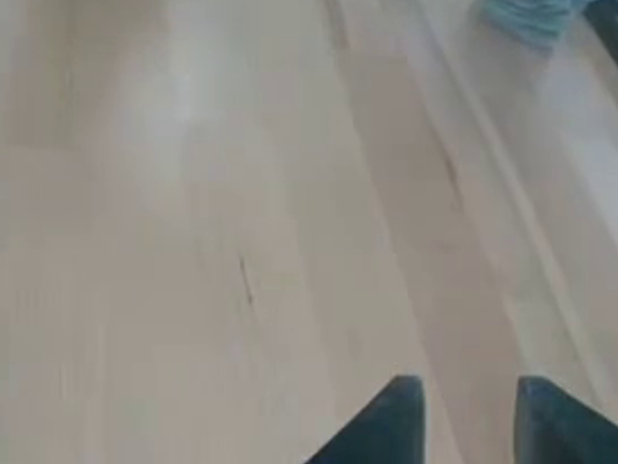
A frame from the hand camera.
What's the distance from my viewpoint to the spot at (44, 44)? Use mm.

roughly 376 mm

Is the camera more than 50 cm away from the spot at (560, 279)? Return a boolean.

false

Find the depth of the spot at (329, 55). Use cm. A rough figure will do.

roughly 44 cm

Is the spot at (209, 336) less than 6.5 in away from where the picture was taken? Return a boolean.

false

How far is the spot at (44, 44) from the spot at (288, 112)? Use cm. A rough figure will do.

roughly 12 cm

